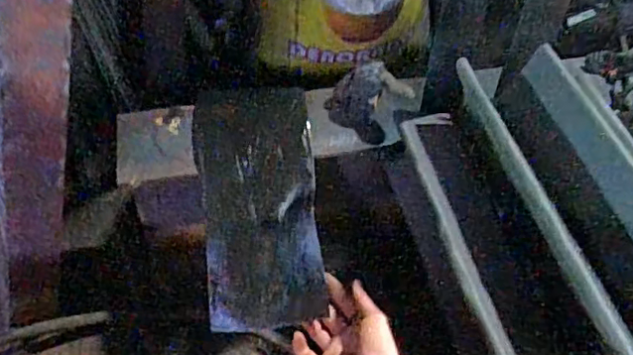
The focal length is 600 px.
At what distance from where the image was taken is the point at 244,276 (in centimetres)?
60.8

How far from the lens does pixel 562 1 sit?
0.565m

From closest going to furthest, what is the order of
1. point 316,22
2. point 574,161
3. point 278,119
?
point 574,161 < point 278,119 < point 316,22

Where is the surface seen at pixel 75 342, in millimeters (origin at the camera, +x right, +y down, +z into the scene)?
(-285, 196, 706)

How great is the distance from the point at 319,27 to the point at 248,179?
337mm

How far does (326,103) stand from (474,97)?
180 mm

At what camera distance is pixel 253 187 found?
2.067ft

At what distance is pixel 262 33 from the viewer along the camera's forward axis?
0.950 meters

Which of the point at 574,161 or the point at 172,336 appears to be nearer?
the point at 574,161

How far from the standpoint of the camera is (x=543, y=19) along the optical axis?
1.900 feet

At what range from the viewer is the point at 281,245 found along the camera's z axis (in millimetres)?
616

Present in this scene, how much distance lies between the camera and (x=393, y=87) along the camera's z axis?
2.105 feet

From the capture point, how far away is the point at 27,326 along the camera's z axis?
69.6 cm

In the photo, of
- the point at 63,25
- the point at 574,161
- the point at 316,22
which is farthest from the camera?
the point at 316,22

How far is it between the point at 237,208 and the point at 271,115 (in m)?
0.119

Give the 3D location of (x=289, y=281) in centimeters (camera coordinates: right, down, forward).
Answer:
(-2.8, 10.6, 60.7)

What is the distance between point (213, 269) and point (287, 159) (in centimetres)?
13.9

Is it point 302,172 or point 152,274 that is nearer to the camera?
point 302,172

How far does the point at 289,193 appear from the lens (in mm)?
629

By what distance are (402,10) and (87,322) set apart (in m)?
0.605

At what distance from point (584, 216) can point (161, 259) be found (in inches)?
19.31

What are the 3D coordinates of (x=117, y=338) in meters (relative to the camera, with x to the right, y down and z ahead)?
(-0.238, 0.193, 0.712)

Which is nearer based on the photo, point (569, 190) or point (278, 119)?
point (569, 190)
